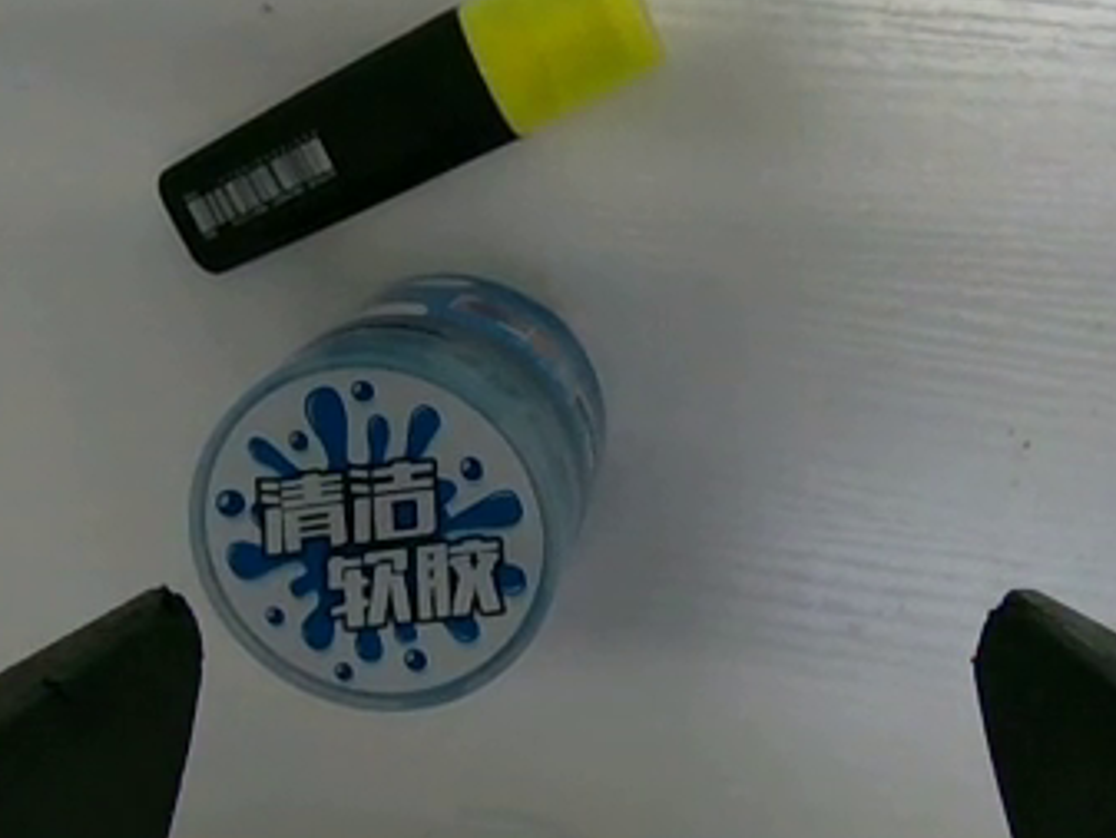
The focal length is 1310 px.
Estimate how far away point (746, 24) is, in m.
0.254
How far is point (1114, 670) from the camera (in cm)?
11.4
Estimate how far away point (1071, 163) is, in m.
0.255
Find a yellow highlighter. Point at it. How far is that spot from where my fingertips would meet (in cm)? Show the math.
Where the fingertips would meet: pixel (585, 616), depth: about 14.9 cm
Yellow highlighter: pixel (544, 44), depth: about 24.4 cm
Forward = object depth - fingertip depth = 24.4 - 14.9 = 9.5 cm
Right of the fingertips: about -0.9 cm
Down from the fingertips: about -9.3 cm
Straight-line distance = sqrt(forward^2 + right^2 + down^2) = sqrt(9.5^2 + (-0.9)^2 + (-9.3)^2) = 13.3 cm
